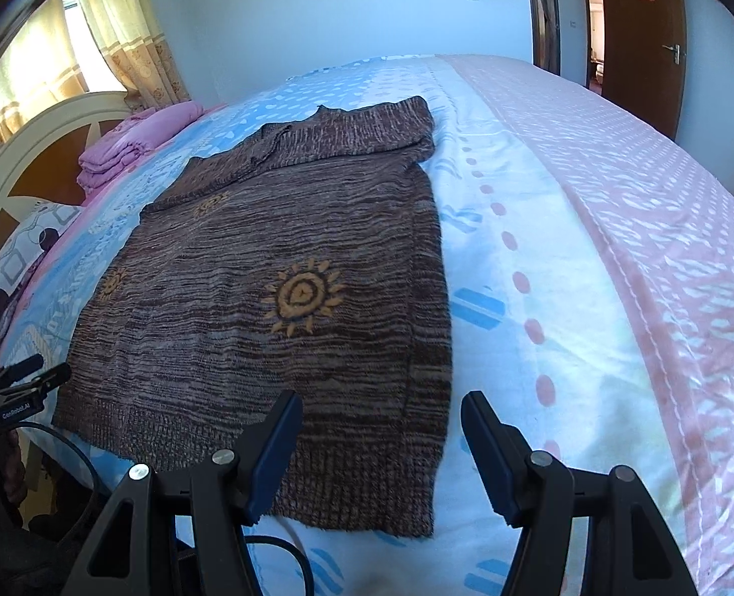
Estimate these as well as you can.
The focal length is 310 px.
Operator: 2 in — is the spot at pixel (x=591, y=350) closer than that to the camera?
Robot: no
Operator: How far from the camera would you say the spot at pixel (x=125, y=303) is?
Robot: ~24.2 cm
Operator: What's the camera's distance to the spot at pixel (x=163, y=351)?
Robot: ~18.9 cm
